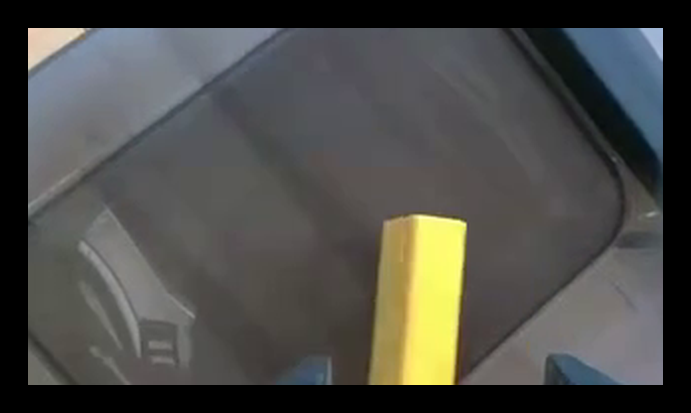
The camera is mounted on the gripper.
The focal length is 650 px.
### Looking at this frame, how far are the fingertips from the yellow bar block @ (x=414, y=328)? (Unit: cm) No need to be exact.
6

